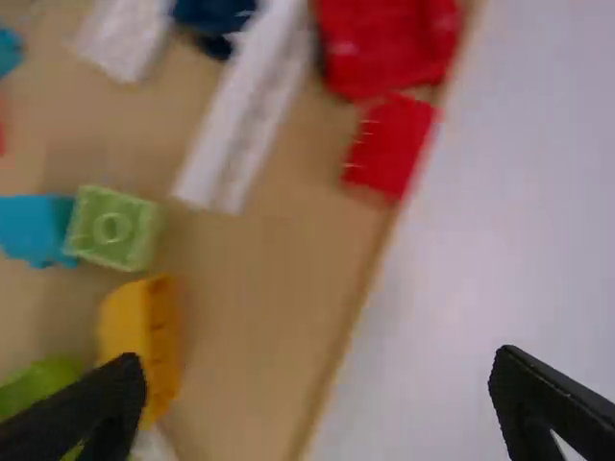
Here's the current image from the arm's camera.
Sliding the light green block near x=113, y=230 over to the yellow block near x=139, y=340 would move it in the image in this vertical direction: down.
The side of the image the yellow block near x=139, y=340 must move toward to reach the teal block near x=34, y=230 is the left.
For the teal block near x=34, y=230 versus the yellow block near x=139, y=340 in the camera frame, the vertical direction is up.
Horizontal move in the image needed to bring the small red block near x=389, y=144 to the teal block near x=34, y=230: left.
In image terms, to be aligned with the gripper, the light green block near x=113, y=230 must travel to the right.
